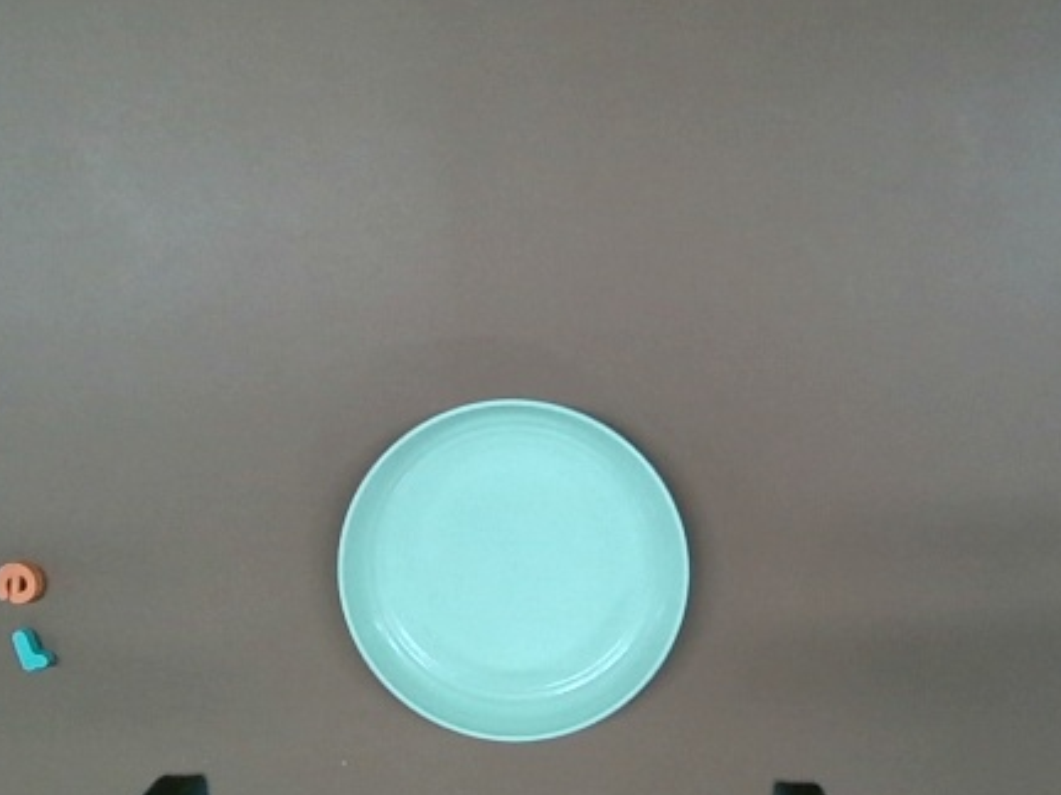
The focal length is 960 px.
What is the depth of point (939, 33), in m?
0.513
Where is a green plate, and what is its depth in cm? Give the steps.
Pixel: (515, 545)
Edges: (338, 571), (688, 571)
Apparent size = 688 - 338 = 350 px
Physical size ≈ 19.9 cm
Depth = focal length × physical size / apparent size = 960 × 19.9 / 350 = 54.6 cm
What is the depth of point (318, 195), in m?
0.538
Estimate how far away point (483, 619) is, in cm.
56.3
